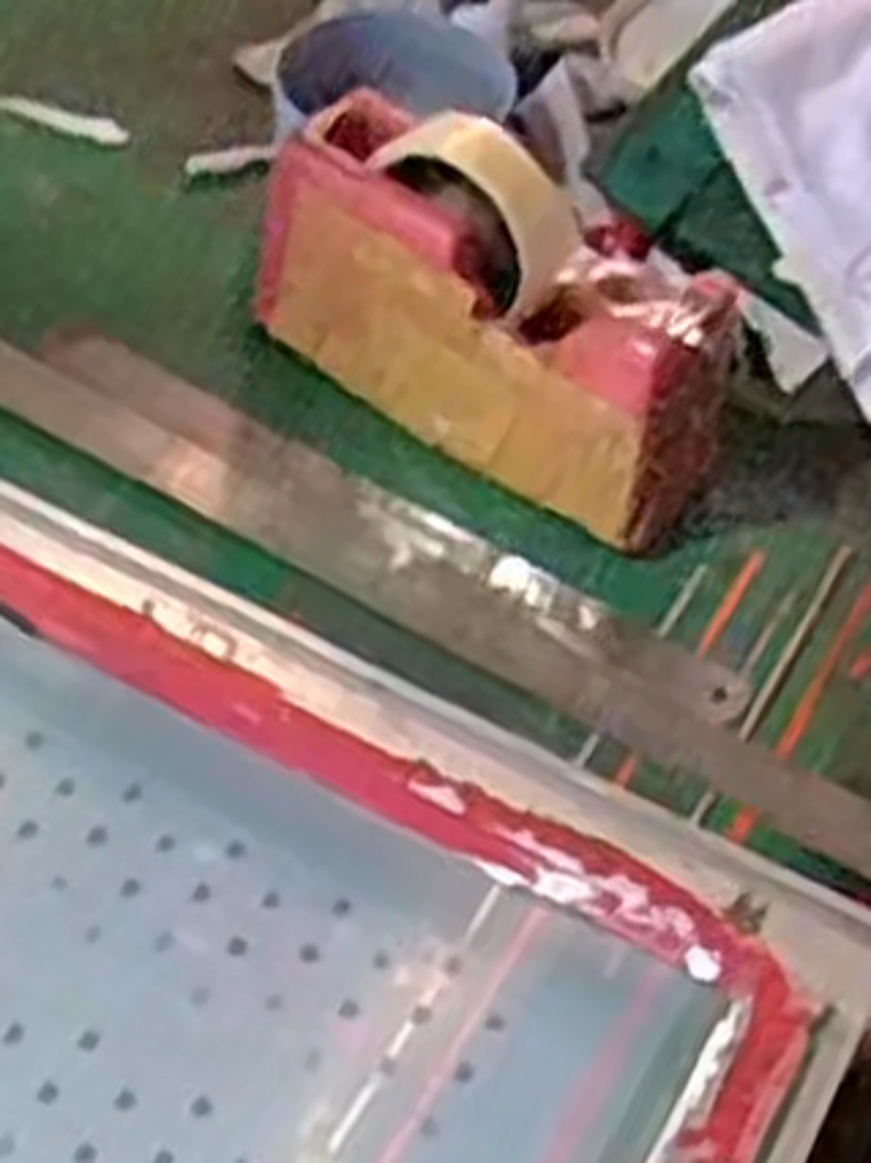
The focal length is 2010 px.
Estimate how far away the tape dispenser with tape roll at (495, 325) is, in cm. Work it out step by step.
Edge pixels: (273, 159), (716, 448)
True size ~ 21.5 cm
Size in pixels = sqrt((716 - 273)**2 + (448 - 159)**2) = 529 px
Distance from the camera = focal length * true size / size in pixels = 2010 * 21.5 / 529 = 81.7 cm
